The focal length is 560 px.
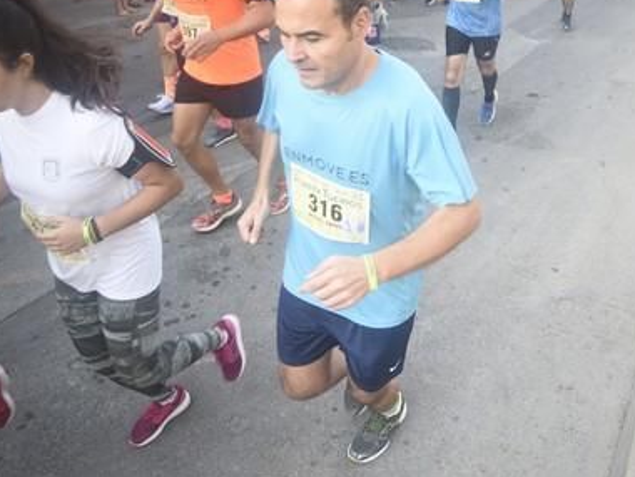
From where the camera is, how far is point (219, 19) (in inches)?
142

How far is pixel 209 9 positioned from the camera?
357cm

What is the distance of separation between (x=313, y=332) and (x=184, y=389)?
108 centimetres

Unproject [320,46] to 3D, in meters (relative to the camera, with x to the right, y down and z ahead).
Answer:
(0.01, -0.55, 1.56)

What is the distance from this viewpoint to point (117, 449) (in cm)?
281

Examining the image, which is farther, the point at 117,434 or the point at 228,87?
the point at 228,87

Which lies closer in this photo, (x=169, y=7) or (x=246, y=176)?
(x=169, y=7)

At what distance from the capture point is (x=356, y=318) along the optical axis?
2.02 metres

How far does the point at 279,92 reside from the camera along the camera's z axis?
1990 mm

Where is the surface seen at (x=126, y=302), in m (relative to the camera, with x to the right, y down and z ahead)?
(-0.74, 0.24, 2.36)

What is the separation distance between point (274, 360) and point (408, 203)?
163 centimetres

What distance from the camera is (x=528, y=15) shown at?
10.1m

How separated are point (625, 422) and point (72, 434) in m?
2.68

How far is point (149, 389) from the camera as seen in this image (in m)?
2.69

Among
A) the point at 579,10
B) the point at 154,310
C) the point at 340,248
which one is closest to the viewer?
the point at 340,248

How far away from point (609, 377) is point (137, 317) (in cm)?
239

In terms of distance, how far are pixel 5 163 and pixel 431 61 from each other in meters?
6.54

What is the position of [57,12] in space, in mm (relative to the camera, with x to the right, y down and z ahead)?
(-4573, -4065, 10451)

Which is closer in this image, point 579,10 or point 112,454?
point 112,454

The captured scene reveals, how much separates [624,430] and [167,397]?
2211 millimetres

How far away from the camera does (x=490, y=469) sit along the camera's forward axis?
253cm

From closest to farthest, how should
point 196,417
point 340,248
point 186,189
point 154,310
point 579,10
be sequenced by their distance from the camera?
point 340,248 < point 154,310 < point 196,417 < point 186,189 < point 579,10

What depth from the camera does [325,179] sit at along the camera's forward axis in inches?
73.4
